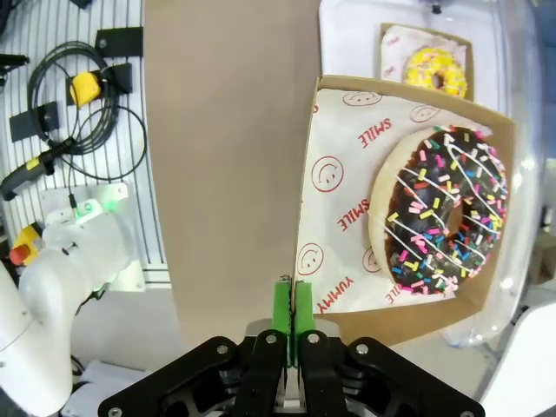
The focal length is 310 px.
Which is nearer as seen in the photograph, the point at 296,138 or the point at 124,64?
the point at 296,138

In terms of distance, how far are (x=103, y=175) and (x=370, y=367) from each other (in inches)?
24.46

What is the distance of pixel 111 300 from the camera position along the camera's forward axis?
1.538 m

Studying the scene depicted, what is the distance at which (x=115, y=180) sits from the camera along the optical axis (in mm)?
565

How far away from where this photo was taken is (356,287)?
0.169 meters

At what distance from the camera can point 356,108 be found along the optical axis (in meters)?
0.141

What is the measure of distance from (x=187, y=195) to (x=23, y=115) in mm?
466

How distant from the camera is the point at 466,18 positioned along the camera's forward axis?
1.097 feet

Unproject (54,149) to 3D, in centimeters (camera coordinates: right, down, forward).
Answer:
(-44.6, -13.2, 50.4)

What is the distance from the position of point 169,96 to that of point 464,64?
0.413 metres

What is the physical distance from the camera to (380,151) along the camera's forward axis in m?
0.148

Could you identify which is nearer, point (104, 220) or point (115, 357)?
point (104, 220)

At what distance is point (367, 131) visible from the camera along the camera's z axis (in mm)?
145

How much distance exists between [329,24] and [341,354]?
37.6 centimetres

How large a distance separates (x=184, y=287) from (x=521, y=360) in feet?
2.800

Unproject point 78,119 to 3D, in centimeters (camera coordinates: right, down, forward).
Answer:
(-39.7, -19.1, 51.6)

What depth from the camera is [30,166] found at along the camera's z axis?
0.502 meters

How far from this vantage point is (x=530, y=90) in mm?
211

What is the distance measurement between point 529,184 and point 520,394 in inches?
35.12

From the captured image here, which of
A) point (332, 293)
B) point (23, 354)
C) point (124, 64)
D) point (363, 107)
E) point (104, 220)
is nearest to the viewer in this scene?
point (363, 107)

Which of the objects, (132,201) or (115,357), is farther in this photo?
(115,357)

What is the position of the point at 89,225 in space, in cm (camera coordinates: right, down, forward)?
(-34.5, 1.7, 50.4)

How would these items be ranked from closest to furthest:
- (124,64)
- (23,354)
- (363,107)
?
(363,107)
(23,354)
(124,64)
